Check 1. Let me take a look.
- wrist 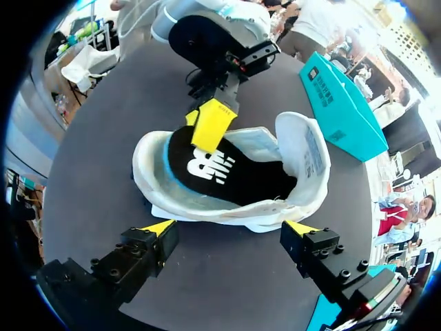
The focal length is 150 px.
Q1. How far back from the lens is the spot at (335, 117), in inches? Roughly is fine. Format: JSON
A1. {"value_in": 12}

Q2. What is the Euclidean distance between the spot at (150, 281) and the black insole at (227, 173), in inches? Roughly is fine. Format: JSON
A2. {"value_in": 8}

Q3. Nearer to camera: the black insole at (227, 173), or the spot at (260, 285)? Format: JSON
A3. {"value": "black insole at (227, 173)"}

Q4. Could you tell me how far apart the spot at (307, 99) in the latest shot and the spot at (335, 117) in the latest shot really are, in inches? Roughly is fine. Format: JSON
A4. {"value_in": 6}

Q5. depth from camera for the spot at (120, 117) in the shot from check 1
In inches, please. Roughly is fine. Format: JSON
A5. {"value_in": 8}

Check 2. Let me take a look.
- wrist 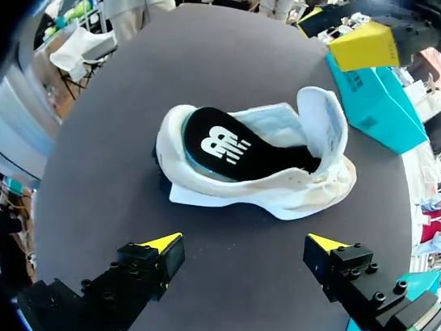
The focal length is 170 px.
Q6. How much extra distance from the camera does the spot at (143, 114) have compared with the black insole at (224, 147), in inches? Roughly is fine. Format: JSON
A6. {"value_in": 4}

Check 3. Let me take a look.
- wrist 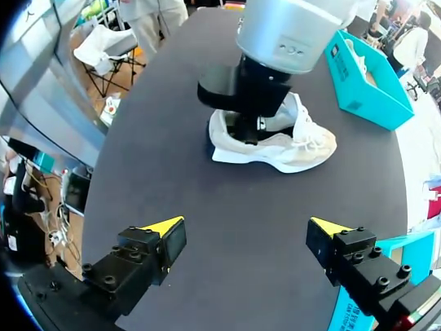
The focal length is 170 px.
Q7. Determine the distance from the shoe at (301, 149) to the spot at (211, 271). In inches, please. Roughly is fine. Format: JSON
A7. {"value_in": 12}

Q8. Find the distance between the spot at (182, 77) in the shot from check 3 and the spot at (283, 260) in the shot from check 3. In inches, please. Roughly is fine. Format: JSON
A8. {"value_in": 21}

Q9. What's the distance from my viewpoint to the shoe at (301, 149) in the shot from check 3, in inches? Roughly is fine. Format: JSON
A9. {"value_in": 12}

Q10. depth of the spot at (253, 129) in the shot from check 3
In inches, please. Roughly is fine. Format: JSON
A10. {"value_in": 9}

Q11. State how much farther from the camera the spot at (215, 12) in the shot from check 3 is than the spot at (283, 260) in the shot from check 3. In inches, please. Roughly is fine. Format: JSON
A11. {"value_in": 12}

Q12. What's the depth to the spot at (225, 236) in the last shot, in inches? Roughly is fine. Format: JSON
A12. {"value_in": 13}

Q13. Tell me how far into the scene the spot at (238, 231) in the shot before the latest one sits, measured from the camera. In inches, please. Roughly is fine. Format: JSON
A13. {"value_in": 8}

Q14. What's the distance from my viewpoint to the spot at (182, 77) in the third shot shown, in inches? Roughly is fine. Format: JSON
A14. {"value_in": 17}

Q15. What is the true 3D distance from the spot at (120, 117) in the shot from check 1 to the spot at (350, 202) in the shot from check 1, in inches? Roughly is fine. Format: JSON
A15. {"value_in": 23}

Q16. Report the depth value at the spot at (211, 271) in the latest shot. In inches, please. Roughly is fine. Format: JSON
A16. {"value_in": 12}

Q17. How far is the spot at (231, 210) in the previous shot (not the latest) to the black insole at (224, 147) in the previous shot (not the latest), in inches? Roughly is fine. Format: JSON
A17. {"value_in": 4}

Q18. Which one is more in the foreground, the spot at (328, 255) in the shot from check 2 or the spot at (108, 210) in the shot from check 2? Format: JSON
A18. {"value": "spot at (328, 255) in the shot from check 2"}

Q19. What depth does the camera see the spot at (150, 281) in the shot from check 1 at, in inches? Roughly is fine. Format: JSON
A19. {"value_in": 6}

